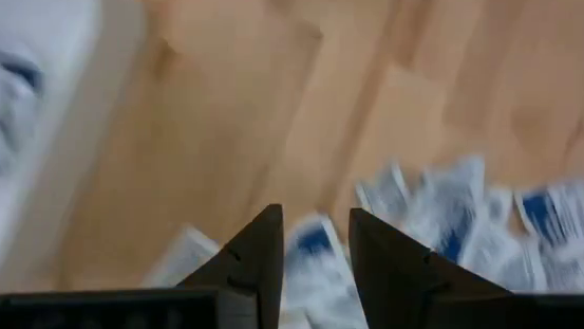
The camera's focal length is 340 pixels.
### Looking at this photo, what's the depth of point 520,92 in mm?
219 millimeters

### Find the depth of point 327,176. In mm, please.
208 millimeters

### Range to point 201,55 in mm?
201 millimeters

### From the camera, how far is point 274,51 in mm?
206 millimeters

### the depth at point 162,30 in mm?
199 millimeters

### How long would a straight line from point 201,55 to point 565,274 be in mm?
265 millimeters

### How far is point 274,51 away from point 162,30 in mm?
67 millimeters

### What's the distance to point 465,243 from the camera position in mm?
203 millimeters

